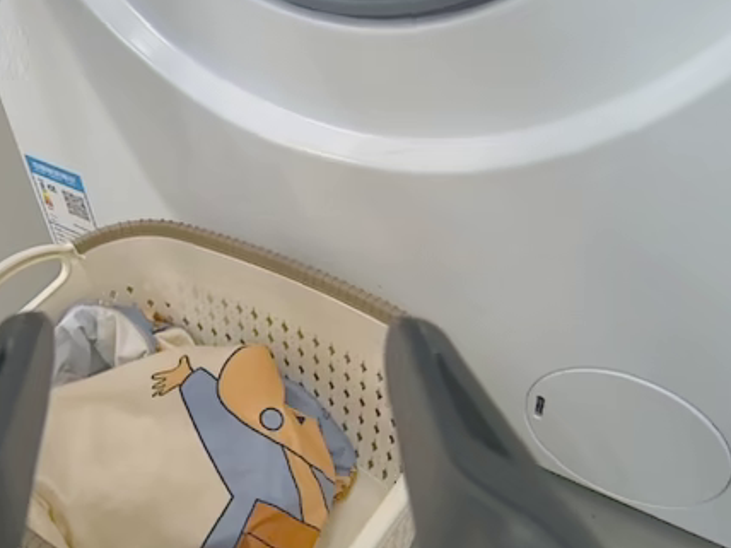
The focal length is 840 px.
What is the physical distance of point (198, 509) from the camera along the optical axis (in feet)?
1.465

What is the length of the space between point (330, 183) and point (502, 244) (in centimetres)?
9.6

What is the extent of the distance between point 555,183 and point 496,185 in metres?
0.027

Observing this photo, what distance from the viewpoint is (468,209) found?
0.429 m

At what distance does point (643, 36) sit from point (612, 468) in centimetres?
24.8

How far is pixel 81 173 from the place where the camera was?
0.583 meters

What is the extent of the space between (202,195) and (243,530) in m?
0.202

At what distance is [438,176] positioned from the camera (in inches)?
16.71

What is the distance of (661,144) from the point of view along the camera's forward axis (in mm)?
357

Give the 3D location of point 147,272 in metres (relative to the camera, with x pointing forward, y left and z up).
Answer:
(0.552, 0.145, 0.000)

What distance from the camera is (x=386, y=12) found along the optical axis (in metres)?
0.396

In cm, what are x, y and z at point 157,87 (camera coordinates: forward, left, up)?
(48.2, 12.2, 11.0)

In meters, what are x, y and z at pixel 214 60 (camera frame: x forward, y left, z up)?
(0.468, 0.085, 0.121)

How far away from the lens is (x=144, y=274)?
0.551 m

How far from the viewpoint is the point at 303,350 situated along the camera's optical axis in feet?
1.748

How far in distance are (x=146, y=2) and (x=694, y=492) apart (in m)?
0.392

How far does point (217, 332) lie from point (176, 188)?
100 mm

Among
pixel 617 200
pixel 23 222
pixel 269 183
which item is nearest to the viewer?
pixel 617 200

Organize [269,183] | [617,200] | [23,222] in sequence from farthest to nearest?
[23,222]
[269,183]
[617,200]

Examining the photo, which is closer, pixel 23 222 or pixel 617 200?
pixel 617 200

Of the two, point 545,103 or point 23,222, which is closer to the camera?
point 545,103

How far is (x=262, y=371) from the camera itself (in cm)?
48.9

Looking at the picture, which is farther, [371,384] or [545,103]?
[371,384]
